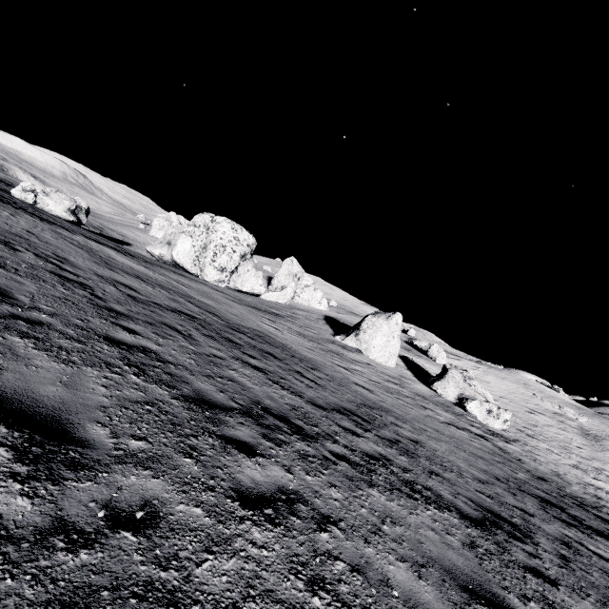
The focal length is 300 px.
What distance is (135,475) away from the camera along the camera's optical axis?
114 inches

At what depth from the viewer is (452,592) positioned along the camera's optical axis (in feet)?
12.0

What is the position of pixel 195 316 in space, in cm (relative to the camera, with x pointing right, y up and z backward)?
(-427, -47, -1195)

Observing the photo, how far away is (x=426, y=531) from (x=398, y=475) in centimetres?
173

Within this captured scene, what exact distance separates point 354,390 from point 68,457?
11.7 m

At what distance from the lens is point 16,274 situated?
663 cm

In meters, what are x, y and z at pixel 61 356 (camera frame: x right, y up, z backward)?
(-3.43, -0.73, -4.29)

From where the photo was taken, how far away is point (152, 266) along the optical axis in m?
21.5

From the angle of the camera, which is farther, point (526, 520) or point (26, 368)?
point (526, 520)

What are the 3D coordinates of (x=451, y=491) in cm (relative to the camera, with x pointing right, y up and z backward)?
(349, -444, -723)

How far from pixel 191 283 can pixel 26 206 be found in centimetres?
1192

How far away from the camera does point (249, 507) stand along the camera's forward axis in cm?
325

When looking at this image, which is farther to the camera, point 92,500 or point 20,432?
point 20,432

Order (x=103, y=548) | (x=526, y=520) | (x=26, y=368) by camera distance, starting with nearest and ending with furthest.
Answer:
1. (x=103, y=548)
2. (x=26, y=368)
3. (x=526, y=520)

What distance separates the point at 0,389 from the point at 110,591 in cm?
240

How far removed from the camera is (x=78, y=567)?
6.35 ft

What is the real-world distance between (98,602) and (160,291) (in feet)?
42.1

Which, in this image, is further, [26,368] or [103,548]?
[26,368]

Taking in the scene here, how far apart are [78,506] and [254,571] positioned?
149 cm

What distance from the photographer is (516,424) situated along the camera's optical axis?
25.9m

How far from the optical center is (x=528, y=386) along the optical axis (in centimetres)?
4369

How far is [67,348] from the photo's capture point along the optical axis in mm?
4590

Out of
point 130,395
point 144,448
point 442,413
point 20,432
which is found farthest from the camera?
point 442,413
